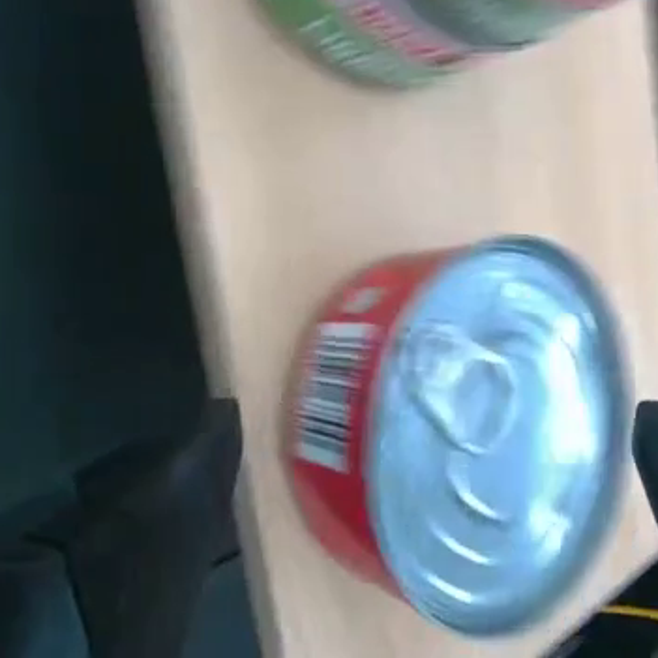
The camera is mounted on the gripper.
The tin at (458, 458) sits 0.006 m from the gripper's fingertips.
